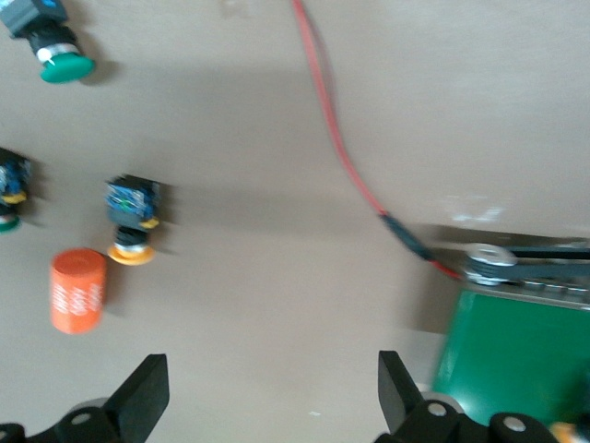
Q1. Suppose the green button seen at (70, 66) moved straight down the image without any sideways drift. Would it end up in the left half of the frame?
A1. Yes

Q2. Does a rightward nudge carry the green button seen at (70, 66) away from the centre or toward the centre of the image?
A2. Toward the centre

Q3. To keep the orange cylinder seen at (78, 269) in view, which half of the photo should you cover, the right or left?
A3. Right

